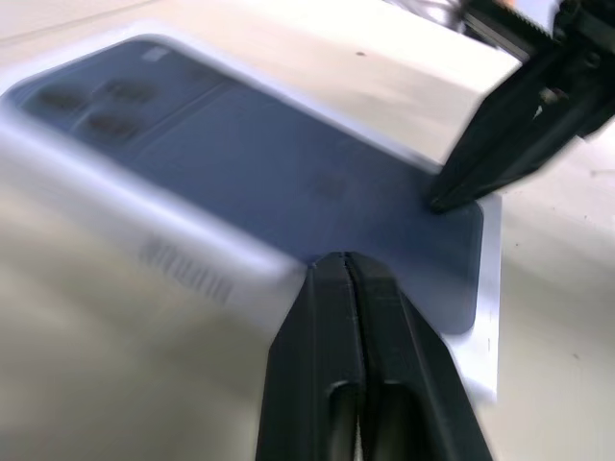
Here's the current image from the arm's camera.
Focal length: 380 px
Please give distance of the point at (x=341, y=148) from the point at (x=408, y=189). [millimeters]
31 mm.
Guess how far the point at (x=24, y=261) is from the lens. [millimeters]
103 mm.
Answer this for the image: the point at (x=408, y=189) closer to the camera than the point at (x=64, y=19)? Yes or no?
Yes.
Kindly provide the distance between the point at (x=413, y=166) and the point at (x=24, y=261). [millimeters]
135 mm.
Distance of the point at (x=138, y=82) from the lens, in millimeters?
135 mm.
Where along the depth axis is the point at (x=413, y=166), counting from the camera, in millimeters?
152 mm.
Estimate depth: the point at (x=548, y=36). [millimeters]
143 mm.
